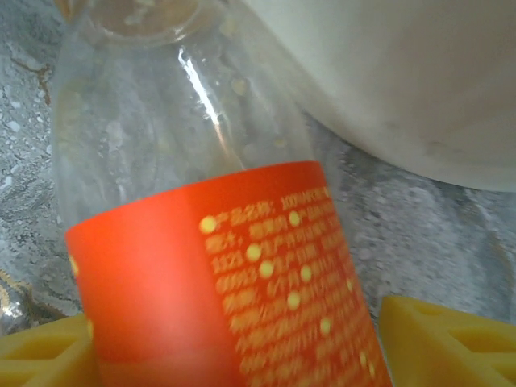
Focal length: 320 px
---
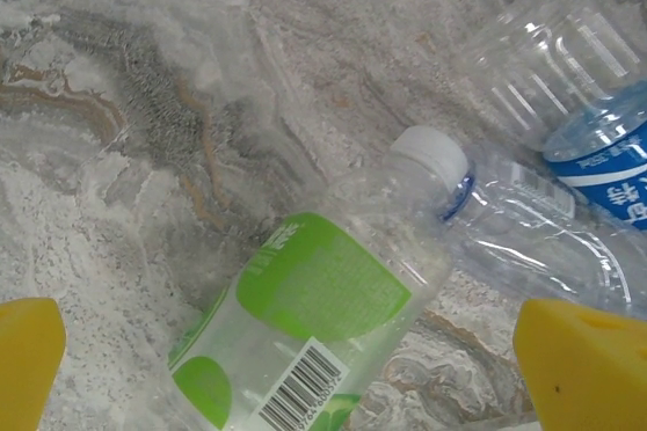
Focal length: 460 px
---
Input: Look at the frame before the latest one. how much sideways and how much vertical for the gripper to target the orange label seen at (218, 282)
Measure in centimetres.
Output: 0.8 left; 3.3 up
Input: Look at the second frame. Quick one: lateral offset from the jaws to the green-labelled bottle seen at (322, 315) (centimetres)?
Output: 1.2 right
